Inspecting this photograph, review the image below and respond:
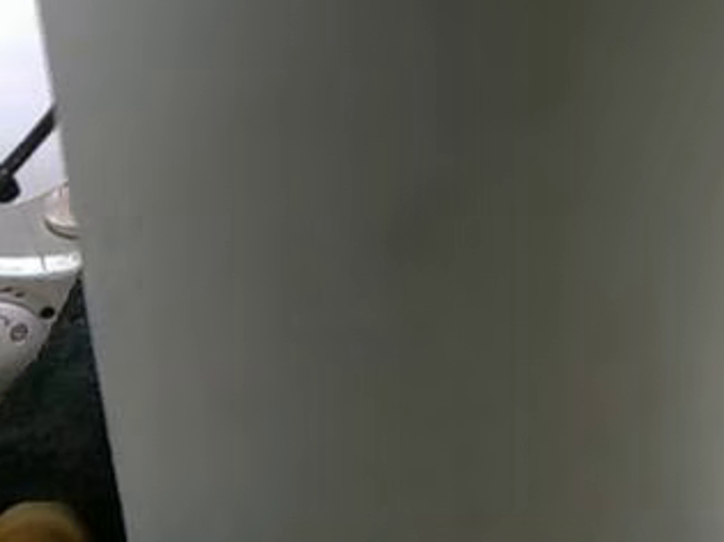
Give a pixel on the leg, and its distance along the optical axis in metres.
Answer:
(474, 157), 0.048 metres

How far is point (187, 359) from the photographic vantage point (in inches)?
2.29

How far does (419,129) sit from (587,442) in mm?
22

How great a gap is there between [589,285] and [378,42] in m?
0.018

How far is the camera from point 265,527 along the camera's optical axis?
6.2 cm

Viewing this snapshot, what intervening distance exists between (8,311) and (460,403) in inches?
7.71

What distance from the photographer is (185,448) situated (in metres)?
0.062

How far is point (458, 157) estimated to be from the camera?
48 mm

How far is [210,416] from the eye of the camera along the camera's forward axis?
0.059 metres

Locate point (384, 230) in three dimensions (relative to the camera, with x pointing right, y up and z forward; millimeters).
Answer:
(1, 2, 50)

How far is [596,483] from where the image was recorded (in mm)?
59

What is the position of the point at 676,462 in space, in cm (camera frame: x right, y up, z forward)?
(1.9, -1.1, 6.0)

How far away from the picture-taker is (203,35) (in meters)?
0.048

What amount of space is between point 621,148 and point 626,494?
2.3 cm

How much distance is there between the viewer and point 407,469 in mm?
58
